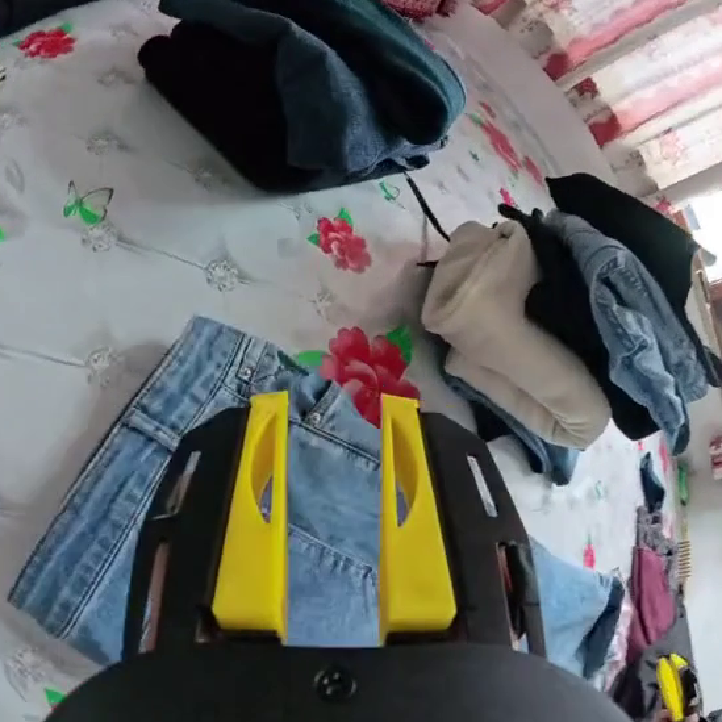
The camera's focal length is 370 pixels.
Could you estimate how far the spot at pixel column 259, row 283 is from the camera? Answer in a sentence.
It's about 33.7 centimetres away.
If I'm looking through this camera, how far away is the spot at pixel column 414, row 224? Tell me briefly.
Maybe 53.1 centimetres.
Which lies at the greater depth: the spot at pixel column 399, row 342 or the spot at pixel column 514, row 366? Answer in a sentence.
It would be the spot at pixel column 399, row 342.
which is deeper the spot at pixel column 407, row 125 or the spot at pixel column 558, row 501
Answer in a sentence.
The spot at pixel column 558, row 501 sits farther back.
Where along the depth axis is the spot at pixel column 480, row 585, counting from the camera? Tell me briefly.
6.3 centimetres.
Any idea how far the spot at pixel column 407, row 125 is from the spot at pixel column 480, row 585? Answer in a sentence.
It's about 33.1 centimetres.
